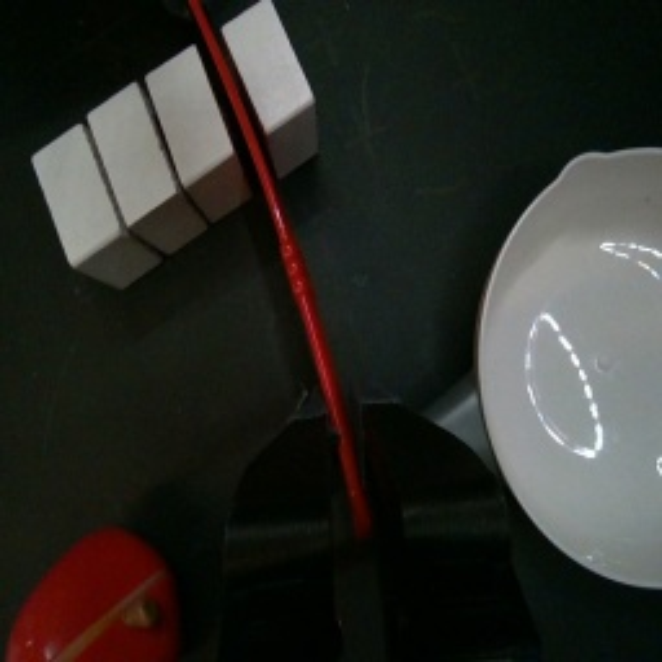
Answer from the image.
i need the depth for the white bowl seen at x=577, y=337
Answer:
6.8 inches.
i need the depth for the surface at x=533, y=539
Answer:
6.6 inches.
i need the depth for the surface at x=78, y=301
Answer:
7.0 inches.
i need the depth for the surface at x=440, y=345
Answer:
6.9 inches.
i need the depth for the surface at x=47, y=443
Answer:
6.8 inches.
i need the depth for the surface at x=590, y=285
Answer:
6.9 inches.
